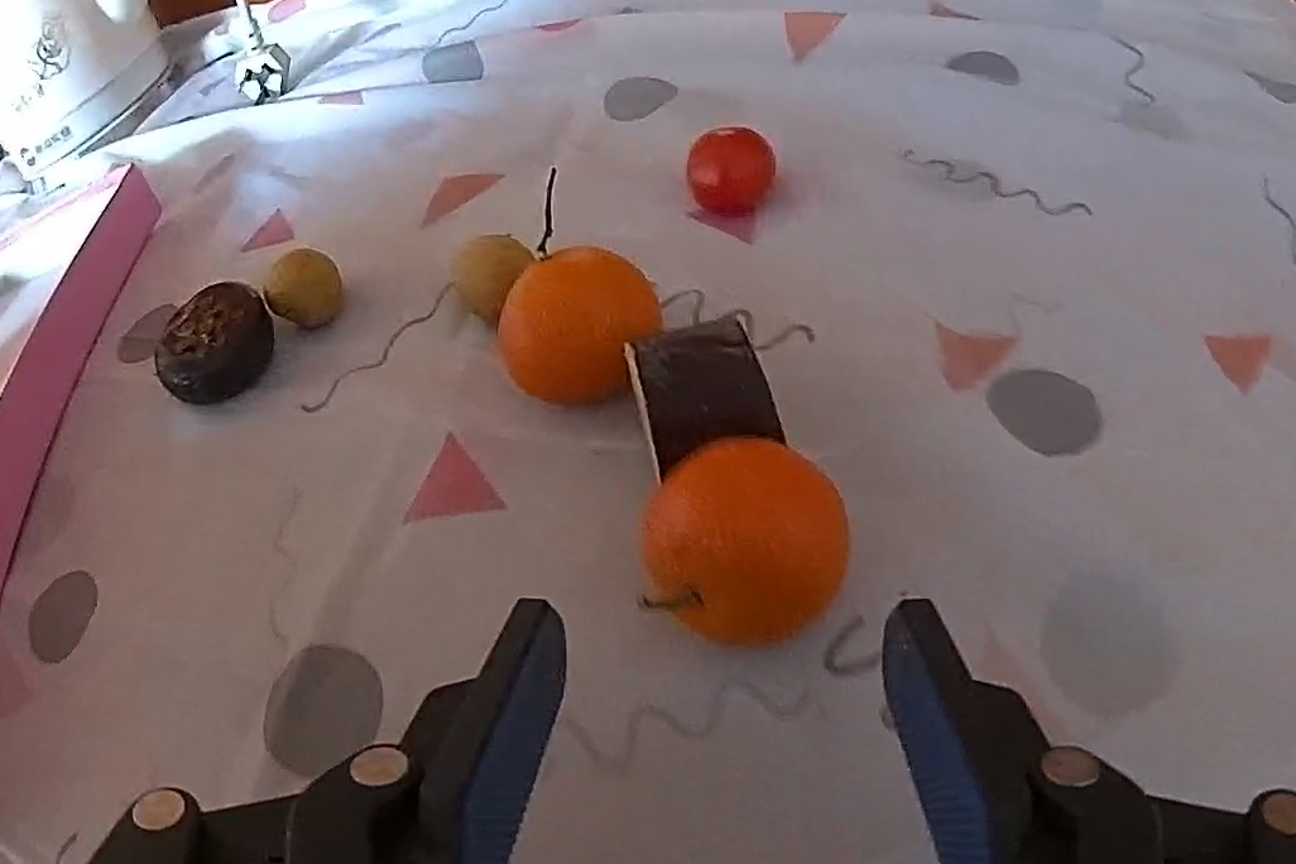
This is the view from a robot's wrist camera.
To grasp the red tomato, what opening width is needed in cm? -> About 2.8 cm
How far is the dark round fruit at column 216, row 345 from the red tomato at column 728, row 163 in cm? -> About 16.8 cm
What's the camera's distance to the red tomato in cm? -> About 23.5 cm
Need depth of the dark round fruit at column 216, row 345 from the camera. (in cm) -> About 19.7 cm
